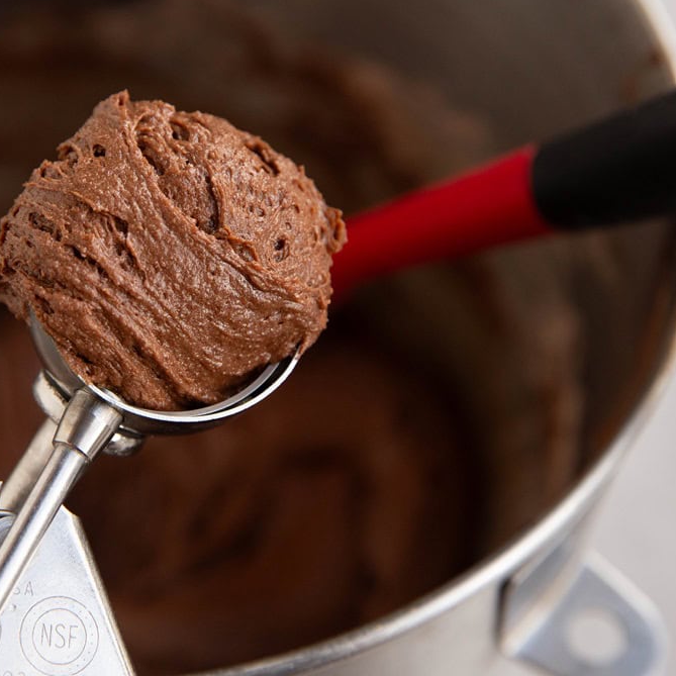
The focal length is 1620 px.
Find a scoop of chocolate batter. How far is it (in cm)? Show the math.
Pixel: (166, 256)
Opposite edges: (2, 233), (329, 277)
Size in pixels = √((329 − 2)² + (277 − 233)²) = 330 px
Actual size ≈ 4.6 cm
Depth = focal length × actual size / size in pixels = 1620 × 4.6 / 330 = 22.6 cm
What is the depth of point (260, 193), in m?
0.228
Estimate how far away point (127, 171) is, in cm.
22.4
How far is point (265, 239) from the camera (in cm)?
22.8
